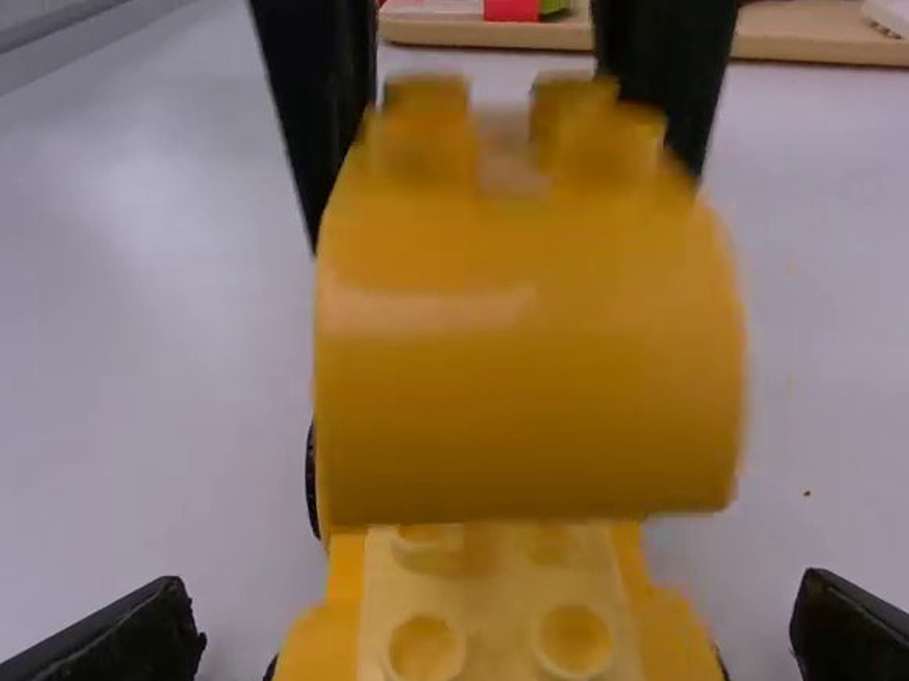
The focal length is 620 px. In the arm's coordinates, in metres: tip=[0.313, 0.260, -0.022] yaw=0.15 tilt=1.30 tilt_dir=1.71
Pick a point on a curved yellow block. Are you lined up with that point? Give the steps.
Curved yellow block: at (520, 360)
Where the gripper would land if lowered vertically: (494, 608)
Gap right in the picture ≈ 0.000 m
Gap up in the picture ≈ -0.012 m (measured in the arm's xy plane; from this camera angle, the point appears above the landing spot)
Picture right, in the arm's axes = (cos(yaw), sin(yaw)) = (cos(0.15), sin(0.15)) = (0.989, 0.149)
Picture up, in the arm's axes = (-sin(yaw), cos(yaw)) = (-0.149, 0.989)
Move = gap right * picture right + gap up * picture up = 0.000 * (0.989, 0.149) + (-0.012) * (-0.149, 0.989) = (0.002, -0.012) m
Target = tip + move = (0.313, 0.260) + (0.002, -0.012) = (0.315, 0.248) m
Distance to move = sqrt(0.002^2 + (-0.012)^2) = 0.012 m
Lined up (within 0.02 m)? 0.012 < 0.02, so yes
